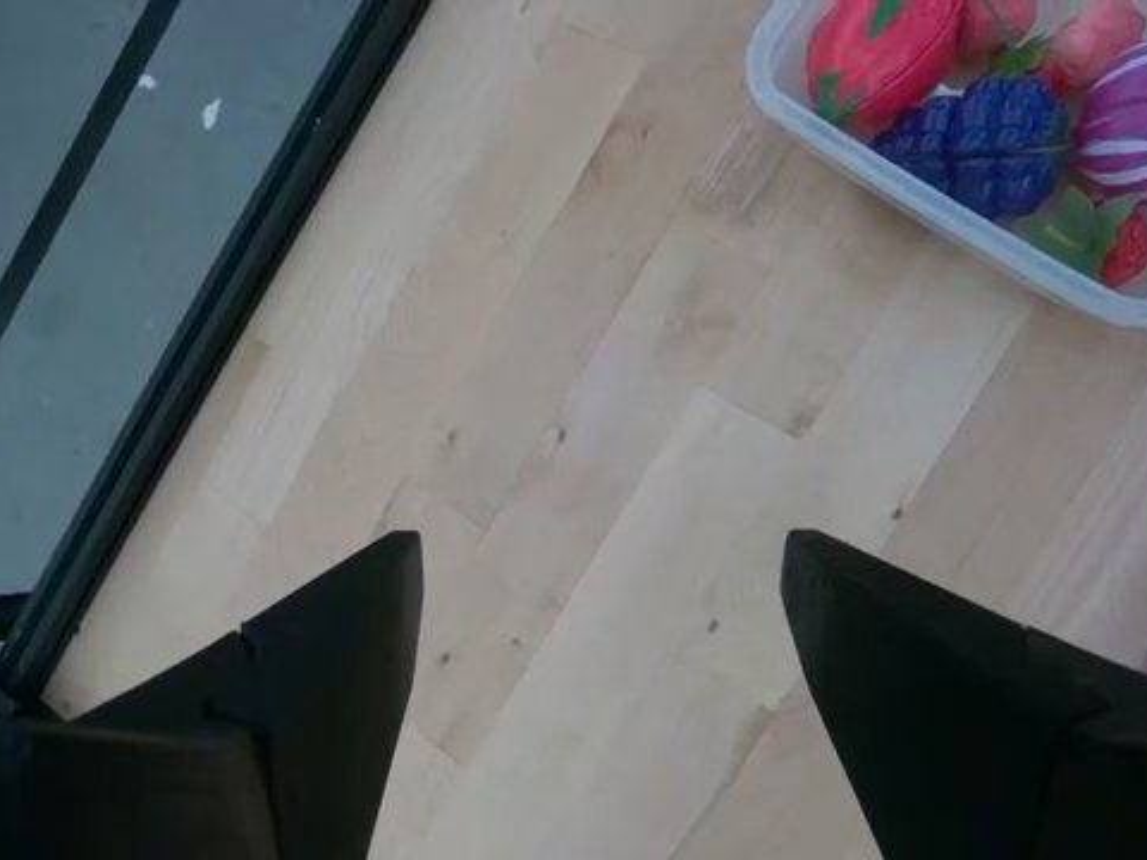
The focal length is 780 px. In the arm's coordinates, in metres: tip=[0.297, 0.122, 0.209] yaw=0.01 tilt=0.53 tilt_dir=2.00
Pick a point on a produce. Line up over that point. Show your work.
Produce: pixel (1011, 108)
Where the gripper would land: (689, 551)
Gap right in the image ≈ 0.115 m
Gap up in the image ≈ 0.150 m
Image right, in the arm's axes = (cos(yaw), sin(yaw)) = (cos(0.01), sin(0.01)) = (1.000, 0.010)
Image up, in the arm's axes = (-sin(yaw), cos(yaw)) = (-0.010, 1.000)
Move = gap right · image right + gap up · image up = 0.115 · (1.000, 0.010) + 0.150 · (-0.010, 1.000) = (0.114, 0.151) m
New position = tip + move = (0.297, 0.122) + (0.114, 0.151) = (0.411, 0.273) m
Length of the move = √(0.114² + 0.151²) = 0.189 m
Lined up before the move (within 0.02 m)? 0.189 ≥ 0.02, so no
